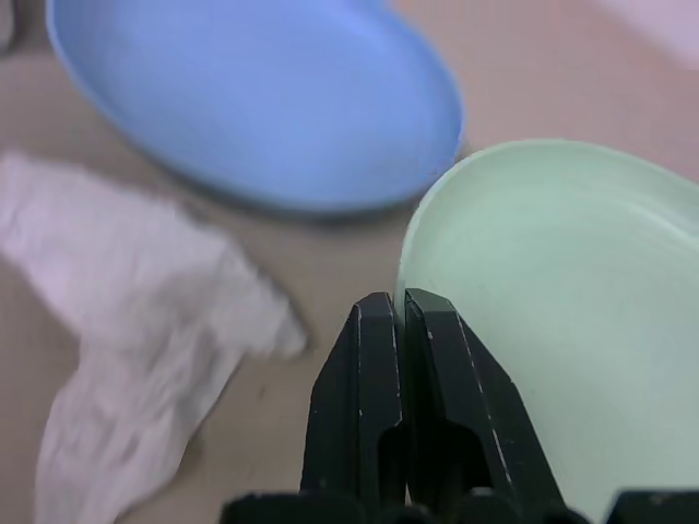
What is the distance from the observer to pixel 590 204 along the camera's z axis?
169mm

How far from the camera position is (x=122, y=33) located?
0.635 feet

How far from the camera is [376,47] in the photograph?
0.873ft

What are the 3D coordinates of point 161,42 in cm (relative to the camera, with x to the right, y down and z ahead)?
(-8.6, -10.4, 20.1)

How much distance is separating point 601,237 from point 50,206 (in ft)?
0.626

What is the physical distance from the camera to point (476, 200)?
14.7cm

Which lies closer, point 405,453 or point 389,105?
point 405,453

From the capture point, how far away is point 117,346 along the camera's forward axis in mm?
118

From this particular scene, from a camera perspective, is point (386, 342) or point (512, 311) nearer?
point (386, 342)

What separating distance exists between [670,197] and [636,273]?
35 millimetres

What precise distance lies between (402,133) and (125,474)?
19.7 centimetres

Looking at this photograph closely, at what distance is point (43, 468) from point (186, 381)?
39 mm

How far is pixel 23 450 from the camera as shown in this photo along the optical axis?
0.109 metres

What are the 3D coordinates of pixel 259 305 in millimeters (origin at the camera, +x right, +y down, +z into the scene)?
(-28, 14, 141)

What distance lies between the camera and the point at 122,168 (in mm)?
162

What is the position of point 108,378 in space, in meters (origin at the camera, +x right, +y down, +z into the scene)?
(-0.064, 0.032, 0.117)

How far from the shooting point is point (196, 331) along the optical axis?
0.131 meters

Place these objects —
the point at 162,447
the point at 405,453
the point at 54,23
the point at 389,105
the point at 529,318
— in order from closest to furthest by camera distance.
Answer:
the point at 405,453
the point at 162,447
the point at 529,318
the point at 54,23
the point at 389,105

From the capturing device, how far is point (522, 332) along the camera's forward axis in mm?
131

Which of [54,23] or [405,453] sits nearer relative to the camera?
[405,453]

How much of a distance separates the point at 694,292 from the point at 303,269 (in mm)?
147

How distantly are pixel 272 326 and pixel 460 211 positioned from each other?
0.240ft

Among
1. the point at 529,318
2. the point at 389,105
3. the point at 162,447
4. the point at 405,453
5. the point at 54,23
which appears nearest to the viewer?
the point at 405,453
